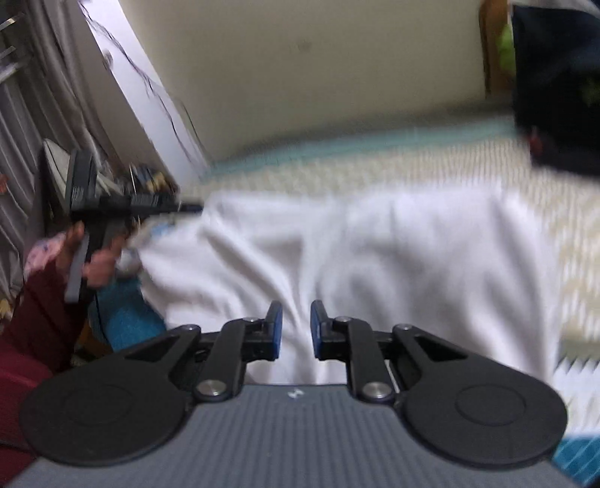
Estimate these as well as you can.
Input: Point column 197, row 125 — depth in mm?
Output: Depth: 770 mm.
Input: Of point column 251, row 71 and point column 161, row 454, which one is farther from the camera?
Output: Point column 251, row 71 is the more distant one.
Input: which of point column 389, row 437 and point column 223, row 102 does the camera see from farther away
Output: Point column 223, row 102 is deeper.
